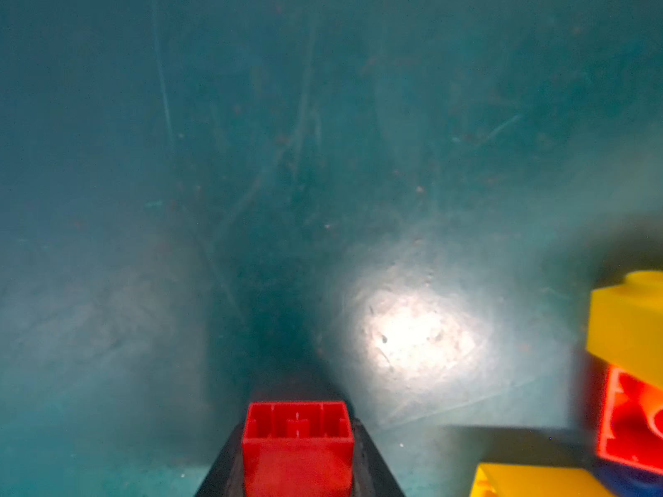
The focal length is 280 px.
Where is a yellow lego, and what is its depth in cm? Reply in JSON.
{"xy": [502, 480], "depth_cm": 9.2}
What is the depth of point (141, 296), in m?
0.08
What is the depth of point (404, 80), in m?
0.07
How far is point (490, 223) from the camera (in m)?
0.08
